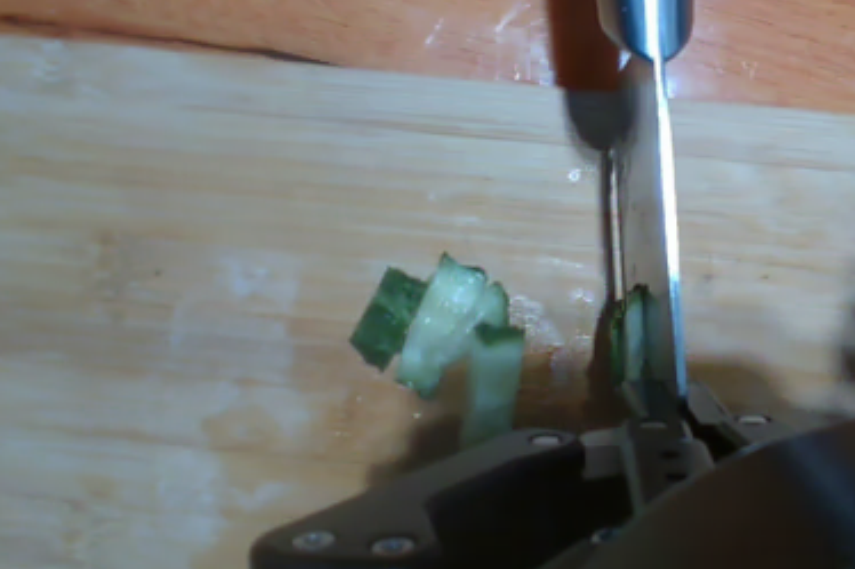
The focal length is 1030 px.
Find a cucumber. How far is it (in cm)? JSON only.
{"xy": [380, 330], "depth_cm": 29.2}
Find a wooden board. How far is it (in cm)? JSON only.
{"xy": [193, 193], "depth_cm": 29.9}
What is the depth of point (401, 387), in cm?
29.1
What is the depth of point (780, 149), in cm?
29.2
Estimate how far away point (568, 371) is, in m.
0.289
